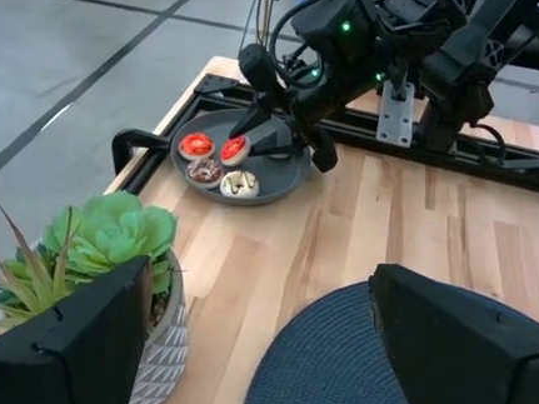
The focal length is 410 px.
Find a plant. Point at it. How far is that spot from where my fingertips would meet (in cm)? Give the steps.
Where the fingertips would meet: at (265, 276), depth ≈ 11.0 cm
Plant: at (126, 230), depth ≈ 29.6 cm
Forward = object depth - fingertip depth = 29.6 - 11.0 = 18.6 cm
Right of the fingertips ≈ -8.4 cm
Down from the fingertips ≈ -0.1 cm
Total distance = √(forward² + right² + down²) = √(18.6² + (-8.4)² + (-0.1)²) = 20.4 cm
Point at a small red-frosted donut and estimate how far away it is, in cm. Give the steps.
Location: (195, 149)
Opposite edges: (179, 146), (213, 146)
Apparent span = 213 - 179 = 34 px
True span ≈ 4.8 cm
Depth = focal length × true span / apparent span = 410 × 4.8 / 34 = 57.9 cm
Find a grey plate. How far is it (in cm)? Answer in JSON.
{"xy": [279, 174], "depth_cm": 56.1}
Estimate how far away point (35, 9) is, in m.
2.961
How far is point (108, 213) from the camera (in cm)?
30.7
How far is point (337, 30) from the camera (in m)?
0.394
